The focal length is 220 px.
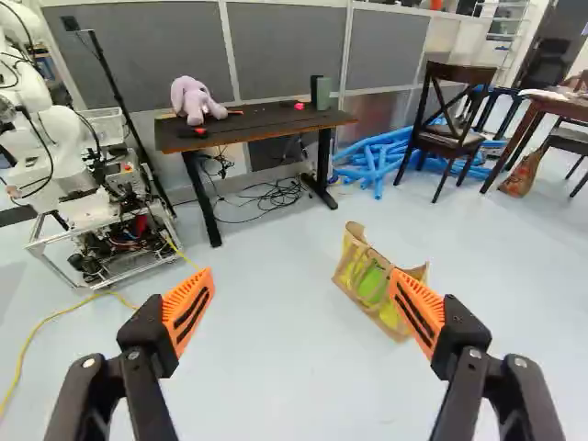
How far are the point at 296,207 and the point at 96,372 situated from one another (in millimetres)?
1642

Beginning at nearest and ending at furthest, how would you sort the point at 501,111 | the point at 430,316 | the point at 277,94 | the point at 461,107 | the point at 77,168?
the point at 430,316
the point at 77,168
the point at 277,94
the point at 461,107
the point at 501,111

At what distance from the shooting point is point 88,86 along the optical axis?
3.654 ft

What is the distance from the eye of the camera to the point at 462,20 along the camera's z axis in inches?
74.52

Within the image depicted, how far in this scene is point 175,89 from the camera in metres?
1.18

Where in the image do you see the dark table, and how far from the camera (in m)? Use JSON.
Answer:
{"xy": [263, 130], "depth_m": 1.138}

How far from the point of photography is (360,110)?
199.6 cm

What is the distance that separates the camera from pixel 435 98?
2.23 metres

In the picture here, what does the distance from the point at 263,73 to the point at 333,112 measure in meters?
0.57

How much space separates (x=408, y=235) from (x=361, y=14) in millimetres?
1587

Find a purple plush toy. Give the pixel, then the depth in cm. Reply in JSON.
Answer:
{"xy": [194, 99], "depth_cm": 116.2}

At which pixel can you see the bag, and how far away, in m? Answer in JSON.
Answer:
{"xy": [367, 280], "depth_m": 1.042}

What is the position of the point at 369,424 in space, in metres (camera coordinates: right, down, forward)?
(0.232, 0.678, 0.750)

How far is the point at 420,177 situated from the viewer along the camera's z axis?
81.51 inches

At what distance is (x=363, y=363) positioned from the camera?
899 millimetres

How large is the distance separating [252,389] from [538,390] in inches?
37.99

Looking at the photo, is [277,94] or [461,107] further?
[461,107]

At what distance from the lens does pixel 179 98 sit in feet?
3.89

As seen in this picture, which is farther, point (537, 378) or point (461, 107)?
point (461, 107)

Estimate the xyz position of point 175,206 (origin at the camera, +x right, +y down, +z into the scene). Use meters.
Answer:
(-1.005, -0.179, 1.733)
